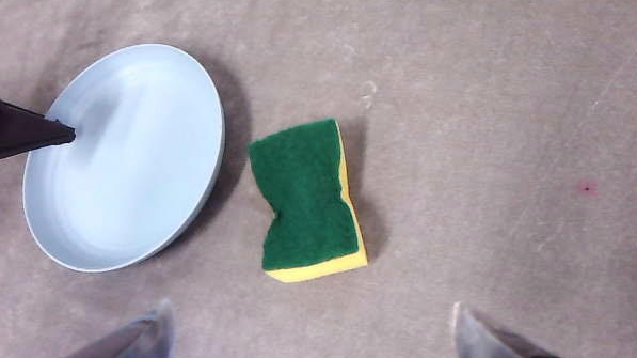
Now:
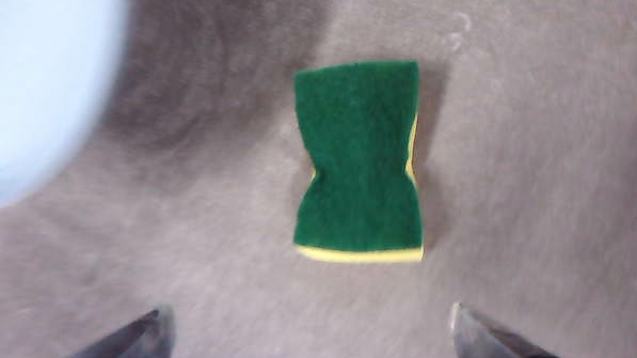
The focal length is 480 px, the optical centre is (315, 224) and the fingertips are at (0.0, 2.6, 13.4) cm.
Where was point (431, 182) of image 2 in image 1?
[367, 205]
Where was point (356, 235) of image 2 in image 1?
[307, 251]
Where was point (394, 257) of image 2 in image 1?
[341, 263]
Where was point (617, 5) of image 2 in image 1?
[479, 51]
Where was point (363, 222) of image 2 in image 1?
[311, 240]
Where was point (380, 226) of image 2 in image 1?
[324, 239]
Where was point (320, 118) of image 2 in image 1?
[270, 172]
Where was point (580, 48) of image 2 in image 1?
[458, 87]
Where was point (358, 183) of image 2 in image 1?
[304, 212]
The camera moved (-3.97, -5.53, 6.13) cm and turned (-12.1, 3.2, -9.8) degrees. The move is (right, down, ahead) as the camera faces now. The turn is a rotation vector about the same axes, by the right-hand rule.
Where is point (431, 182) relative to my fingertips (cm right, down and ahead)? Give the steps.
Match in image 1: (367, 205)
Lens distortion: small
With the camera's turn undone = (367, 205) rotated by (12.1, -3.2, 9.8) degrees = (353, 109)
Parallax in x = 353 - 431 = -78 px
Pixels from centre = 353 - 315 = 38 px
Depth = (focal length × move right - pixels from centre × move ahead) / parallax = (480 × (-3.97) - 38 × 6.13) / (-78) = (-1905.6 - 232.94) / (-78) = -2138.54 / (-78) = 27.4 cm
Right of the camera = (x - centre x) × depth / focal length = (431 - 315) × 27.4 / 480 = 6.6 cm
Down from the camera = (y - centre y) × depth / focal length = (182 - 224) × 27.4 / 480 = -2.4 cm
From the fingertips = (right, down, depth) - fingertips = (6.6, -2.4, 27.4) - (0.0, 2.6, 13.4) = (6.6, -5.0, 14.0) cm
Between the fingers? no
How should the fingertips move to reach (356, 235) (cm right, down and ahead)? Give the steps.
Match in image 1: (307, 251)
Lens distortion: small
With the camera's turn undone = (307, 251) rotated by (12.1, -3.2, 9.8) degrees = (284, 145)
Parallax in y = 145 - 235 = -90 px
Pixels from centre = 145 - 224 = -79 px
Depth = (focal length × move down - pixels from centre × move ahead) / parallax = (480 × (-5.53) - (-79) × 6.13) / (-90) = (-2654.4 - (-484.27)) / (-90) = -2170.13 / (-90) = 24.1 cm
Right of the camera = (x - centre x) × depth / focal length = (356 - 315) × 24.1 / 480 = 2.1 cm
Down from the camera = (y - centre y) × depth / focal length = (235 - 224) × 24.1 / 480 = 0.6 cm
From the fingertips = (right, down, depth) - fingertips = (2.1, 0.6, 24.1) - (0.0, 2.6, 13.4) = (2.1, -2.0, 10.7) cm
Between the fingers? no
